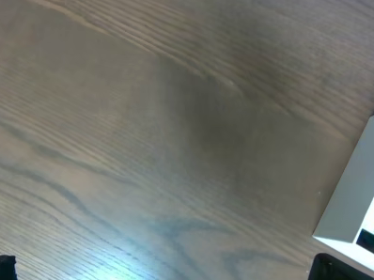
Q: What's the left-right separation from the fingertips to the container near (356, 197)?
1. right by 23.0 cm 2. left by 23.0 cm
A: 1
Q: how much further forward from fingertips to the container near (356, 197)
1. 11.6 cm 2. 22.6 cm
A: 2
